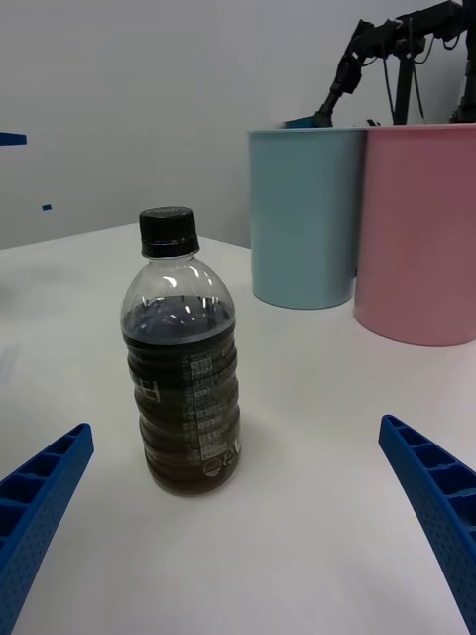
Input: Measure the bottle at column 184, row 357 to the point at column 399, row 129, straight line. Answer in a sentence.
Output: The 3D distance between the bottle at column 184, row 357 and the point at column 399, row 129 comes to 307 millimetres.
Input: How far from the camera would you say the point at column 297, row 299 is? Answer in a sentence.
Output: The camera sees the point at column 297, row 299 at a depth of 524 millimetres.
